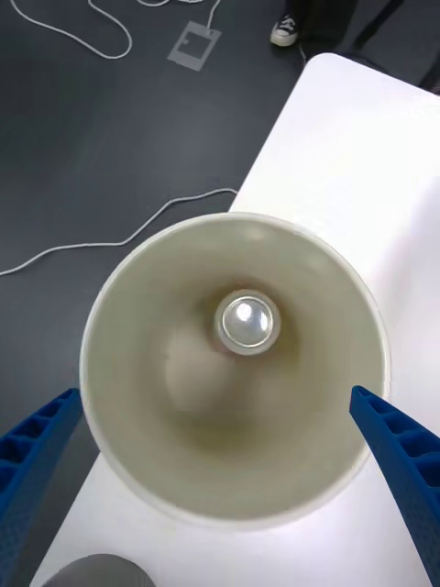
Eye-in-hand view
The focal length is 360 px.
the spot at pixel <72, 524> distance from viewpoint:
0.426 m
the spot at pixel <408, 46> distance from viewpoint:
1.554 m
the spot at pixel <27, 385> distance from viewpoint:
1.181 m
